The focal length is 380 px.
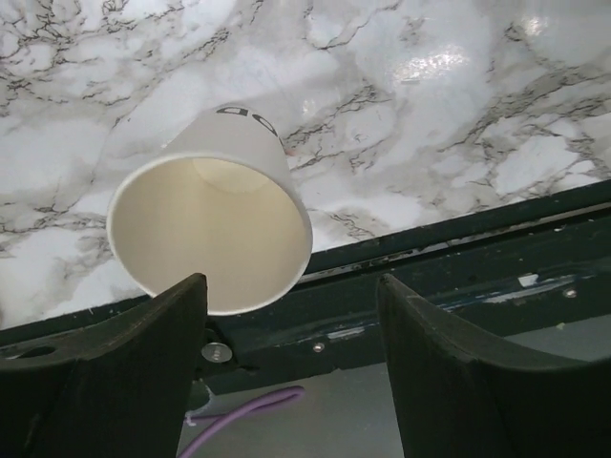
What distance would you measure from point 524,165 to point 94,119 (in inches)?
11.82

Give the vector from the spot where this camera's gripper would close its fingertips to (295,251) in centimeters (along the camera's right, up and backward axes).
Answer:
(0.0, 1.0, -3.1)

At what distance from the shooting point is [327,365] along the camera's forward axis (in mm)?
396

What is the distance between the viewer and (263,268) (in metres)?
0.199

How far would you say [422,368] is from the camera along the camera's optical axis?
0.092m

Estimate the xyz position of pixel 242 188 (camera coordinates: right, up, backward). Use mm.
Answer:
(-46, 32, -265)

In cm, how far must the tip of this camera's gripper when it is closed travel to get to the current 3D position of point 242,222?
9.7

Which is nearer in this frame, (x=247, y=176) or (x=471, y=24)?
(x=471, y=24)

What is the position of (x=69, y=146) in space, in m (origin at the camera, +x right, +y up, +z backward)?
(-0.163, 0.059, -0.252)

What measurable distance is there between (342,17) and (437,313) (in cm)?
18.6

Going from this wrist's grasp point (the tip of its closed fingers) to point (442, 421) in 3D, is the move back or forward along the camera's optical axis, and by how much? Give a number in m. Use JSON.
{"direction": "back", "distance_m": 0.071}

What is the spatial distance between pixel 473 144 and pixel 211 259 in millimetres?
193

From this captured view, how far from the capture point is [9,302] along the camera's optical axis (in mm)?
336

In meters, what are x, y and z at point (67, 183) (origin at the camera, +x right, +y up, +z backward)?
(-0.175, 0.036, -0.269)

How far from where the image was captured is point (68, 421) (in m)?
0.064

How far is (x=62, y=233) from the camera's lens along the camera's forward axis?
0.293 meters

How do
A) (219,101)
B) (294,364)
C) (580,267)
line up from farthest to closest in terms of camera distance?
(294,364)
(580,267)
(219,101)

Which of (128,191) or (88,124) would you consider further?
(88,124)

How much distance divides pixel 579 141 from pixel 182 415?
0.980 ft

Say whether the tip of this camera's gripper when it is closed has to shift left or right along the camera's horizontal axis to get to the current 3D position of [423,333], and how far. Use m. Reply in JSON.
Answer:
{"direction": "right", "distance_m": 0.034}

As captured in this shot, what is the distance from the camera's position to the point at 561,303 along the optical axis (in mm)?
350

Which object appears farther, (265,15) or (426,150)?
(426,150)

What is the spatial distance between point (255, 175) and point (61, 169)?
0.452ft

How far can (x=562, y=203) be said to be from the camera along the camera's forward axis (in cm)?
29.3

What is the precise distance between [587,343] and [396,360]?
381mm

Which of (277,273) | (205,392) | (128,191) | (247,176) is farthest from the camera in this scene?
(205,392)

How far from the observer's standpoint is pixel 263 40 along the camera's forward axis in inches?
8.63
